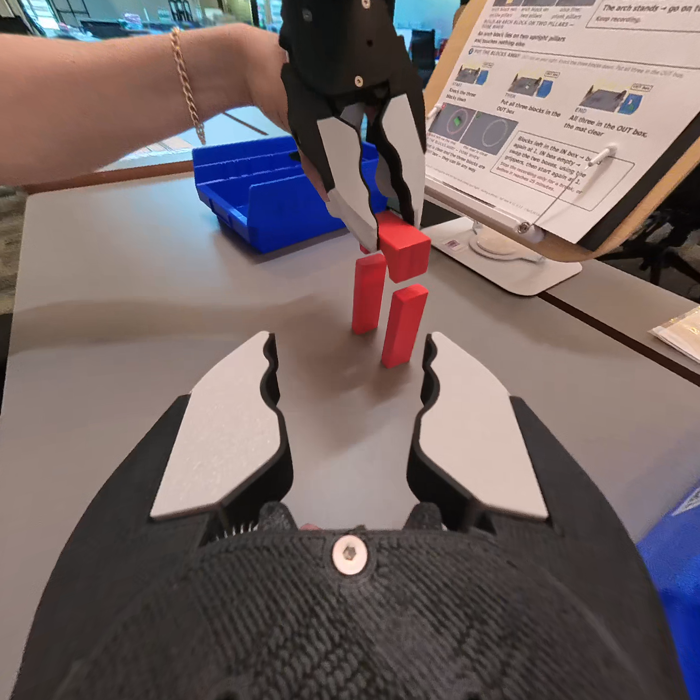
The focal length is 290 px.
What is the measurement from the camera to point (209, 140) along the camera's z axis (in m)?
0.84

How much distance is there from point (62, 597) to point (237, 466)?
0.105 feet

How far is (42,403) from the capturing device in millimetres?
267

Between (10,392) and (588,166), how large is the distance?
581 millimetres

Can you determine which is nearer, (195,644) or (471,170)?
(195,644)

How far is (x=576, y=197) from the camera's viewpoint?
290 millimetres

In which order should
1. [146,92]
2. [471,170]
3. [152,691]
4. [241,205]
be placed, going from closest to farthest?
[152,691] → [146,92] → [471,170] → [241,205]

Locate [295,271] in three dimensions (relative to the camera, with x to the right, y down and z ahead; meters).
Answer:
(-0.080, -0.114, 0.430)

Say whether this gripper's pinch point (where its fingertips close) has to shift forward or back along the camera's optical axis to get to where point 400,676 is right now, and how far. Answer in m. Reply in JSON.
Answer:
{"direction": "back", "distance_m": 0.107}

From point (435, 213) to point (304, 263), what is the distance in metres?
0.31

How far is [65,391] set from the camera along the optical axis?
278 millimetres

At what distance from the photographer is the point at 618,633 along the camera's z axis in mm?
45

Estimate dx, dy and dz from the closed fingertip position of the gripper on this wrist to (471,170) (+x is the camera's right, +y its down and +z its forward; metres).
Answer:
(0.152, -0.218, 0.224)

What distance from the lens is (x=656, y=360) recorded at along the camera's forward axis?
1.082ft

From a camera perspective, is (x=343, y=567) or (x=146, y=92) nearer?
(x=343, y=567)

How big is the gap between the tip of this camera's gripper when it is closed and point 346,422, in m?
0.14

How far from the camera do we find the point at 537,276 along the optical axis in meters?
0.44

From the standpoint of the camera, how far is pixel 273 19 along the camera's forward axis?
14.388 feet

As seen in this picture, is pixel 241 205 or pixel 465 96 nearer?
pixel 465 96

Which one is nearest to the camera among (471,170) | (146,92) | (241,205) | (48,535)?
(48,535)

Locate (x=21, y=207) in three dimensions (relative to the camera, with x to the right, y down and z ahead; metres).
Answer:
(-2.521, -1.090, 2.255)

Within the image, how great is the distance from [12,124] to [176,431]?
0.33 meters

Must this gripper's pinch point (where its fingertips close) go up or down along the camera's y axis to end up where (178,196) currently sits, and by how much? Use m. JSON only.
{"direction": "up", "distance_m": 0.308}

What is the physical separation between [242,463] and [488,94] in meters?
0.49

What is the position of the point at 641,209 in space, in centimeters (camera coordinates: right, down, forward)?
(25.8, -12.4, 26.0)

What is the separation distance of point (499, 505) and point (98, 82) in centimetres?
36.4

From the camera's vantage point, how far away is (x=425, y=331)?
351 millimetres
